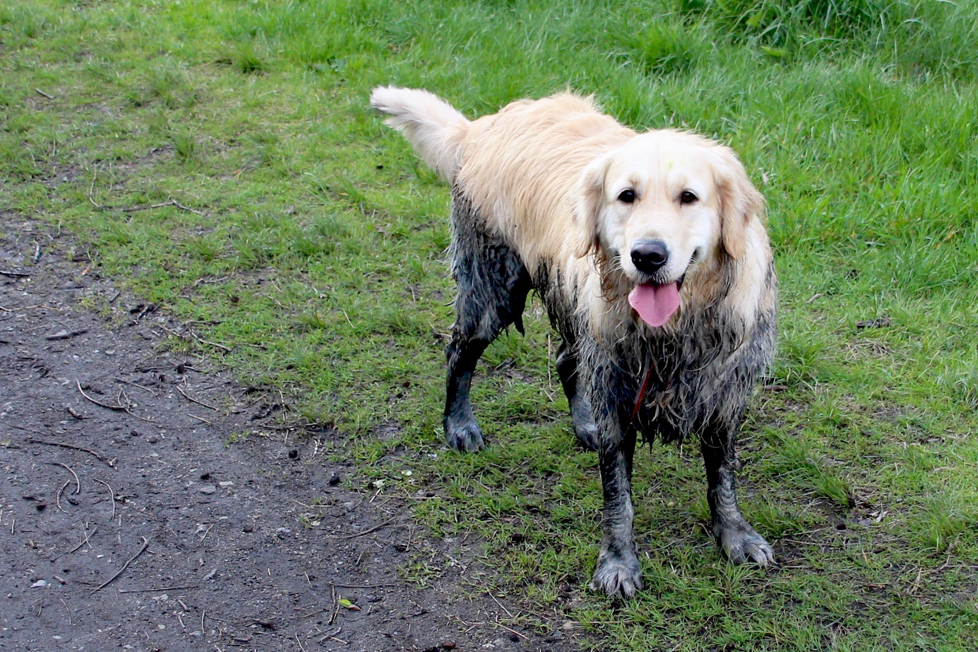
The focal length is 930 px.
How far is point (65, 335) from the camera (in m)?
5.047
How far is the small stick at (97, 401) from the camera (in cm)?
452.0
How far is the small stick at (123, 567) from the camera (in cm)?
363.3
